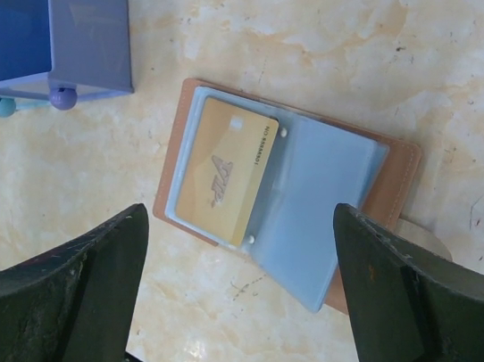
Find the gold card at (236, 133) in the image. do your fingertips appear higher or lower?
In the image, the fingertips appear lower than the gold card at (236, 133).
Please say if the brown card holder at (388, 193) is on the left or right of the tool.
Looks like right.
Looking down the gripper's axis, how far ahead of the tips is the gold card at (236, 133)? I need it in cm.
9.0 cm forward.
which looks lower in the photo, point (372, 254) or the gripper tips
Point (372, 254) is lower in the photo.
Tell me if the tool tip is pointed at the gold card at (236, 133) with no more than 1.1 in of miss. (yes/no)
no
